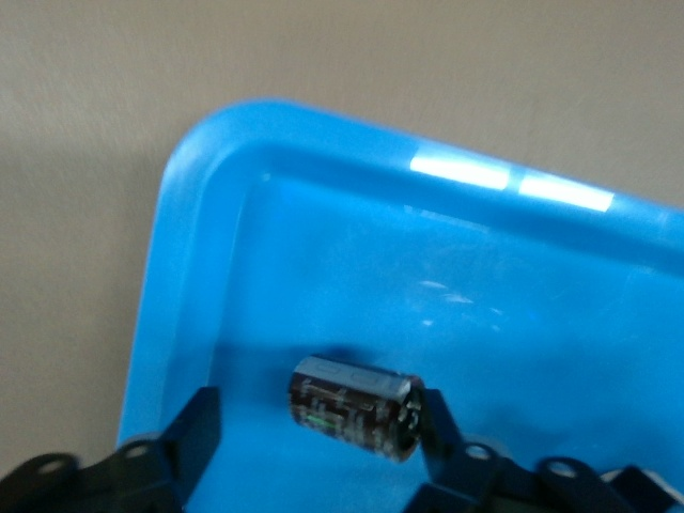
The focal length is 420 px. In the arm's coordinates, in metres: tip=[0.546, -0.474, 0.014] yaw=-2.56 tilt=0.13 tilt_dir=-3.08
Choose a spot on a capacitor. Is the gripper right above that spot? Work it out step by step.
Capacitor: pixel (355, 408)
Spot straight below the gripper: (319, 417)
Error right in the picture: about 0.012 m
Error up in the picture: about 0.016 m
Picture right, in the arm's axes = (cos(yaw), sin(yaw)) = (cos(-2.56), sin(-2.56)) = (-0.836, -0.549)
Picture up, in the arm's axes = (-sin(yaw), cos(yaw)) = (0.549, -0.836)
Move = error right * picture right + error up * picture up = 0.012 * (-0.836, -0.549) + 0.016 * (0.549, -0.836) = (-0.001, -0.020) m
New position = tip + move = (0.546, -0.474) + (-0.001, -0.020) = (0.545, -0.494) m
Length of the move = sqrt((-0.001)^2 + (-0.020)^2) = 0.02002 m
Lined up (within 0.02 m)? 0.02002 >= 0.02, so no
